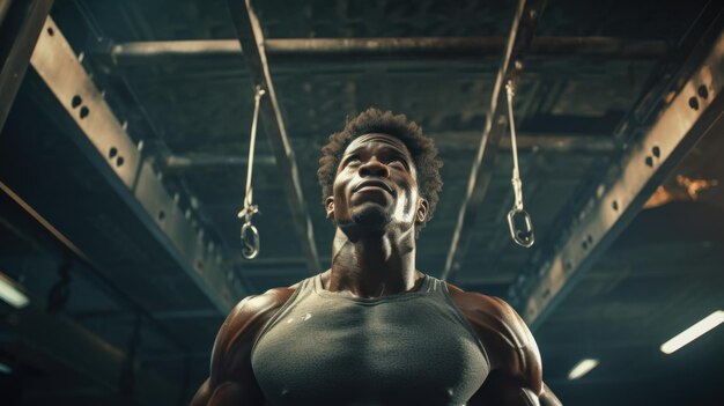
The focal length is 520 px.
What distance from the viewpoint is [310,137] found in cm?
388

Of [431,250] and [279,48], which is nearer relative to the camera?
[279,48]

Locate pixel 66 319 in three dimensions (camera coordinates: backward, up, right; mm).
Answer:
(-5828, -1308, -3309)

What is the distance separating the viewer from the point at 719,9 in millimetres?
2740

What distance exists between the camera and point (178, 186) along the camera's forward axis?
4254mm

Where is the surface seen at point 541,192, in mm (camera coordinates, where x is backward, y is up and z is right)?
(-4500, 90, 1555)

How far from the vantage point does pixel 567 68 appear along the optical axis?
315 centimetres

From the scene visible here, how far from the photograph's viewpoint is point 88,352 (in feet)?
20.4

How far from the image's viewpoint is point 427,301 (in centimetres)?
189

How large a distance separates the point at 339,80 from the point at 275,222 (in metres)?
1.99

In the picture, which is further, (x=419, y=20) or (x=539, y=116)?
(x=539, y=116)

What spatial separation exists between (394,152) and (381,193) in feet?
1.04

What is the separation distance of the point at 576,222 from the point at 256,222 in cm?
285

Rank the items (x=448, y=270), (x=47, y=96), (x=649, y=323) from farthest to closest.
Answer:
(x=649, y=323) > (x=448, y=270) > (x=47, y=96)

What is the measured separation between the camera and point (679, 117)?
9.39 ft

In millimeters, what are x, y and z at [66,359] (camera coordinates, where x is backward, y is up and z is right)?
(-5918, -1775, -3360)

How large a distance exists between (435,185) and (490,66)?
3.84ft

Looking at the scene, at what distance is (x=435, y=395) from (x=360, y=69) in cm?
215

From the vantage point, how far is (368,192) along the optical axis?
190 centimetres

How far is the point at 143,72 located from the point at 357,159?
1869mm

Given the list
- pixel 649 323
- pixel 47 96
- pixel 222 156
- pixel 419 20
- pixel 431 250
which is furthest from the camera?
pixel 649 323

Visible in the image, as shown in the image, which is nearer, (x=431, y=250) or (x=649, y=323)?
(x=431, y=250)

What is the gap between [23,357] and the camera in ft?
20.0
